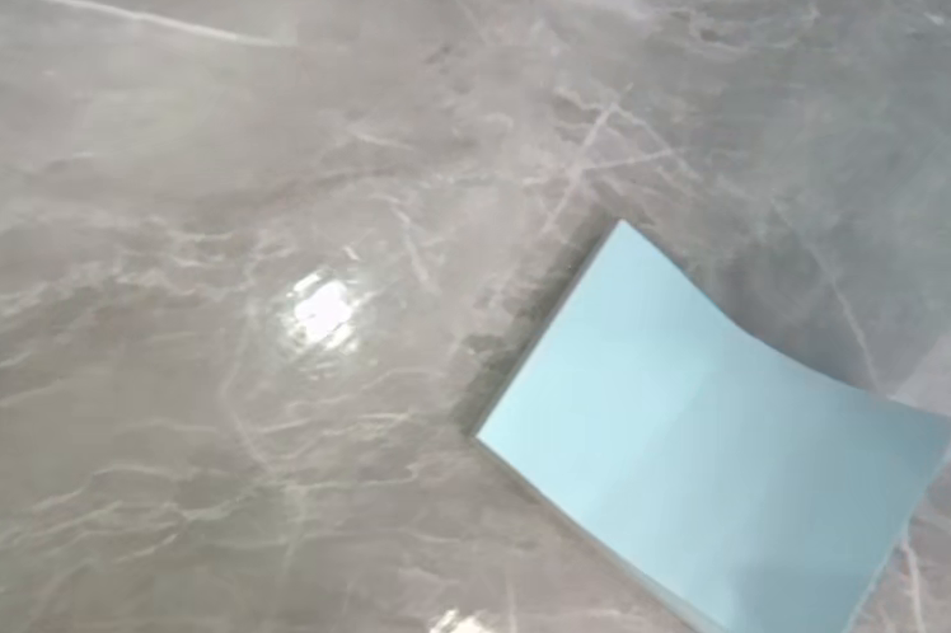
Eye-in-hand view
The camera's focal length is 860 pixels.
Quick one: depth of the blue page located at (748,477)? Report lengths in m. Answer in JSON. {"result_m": 0.172}
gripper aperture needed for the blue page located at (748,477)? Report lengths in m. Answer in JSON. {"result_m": 0.053}
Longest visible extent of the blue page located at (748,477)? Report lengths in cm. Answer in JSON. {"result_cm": 8.1}
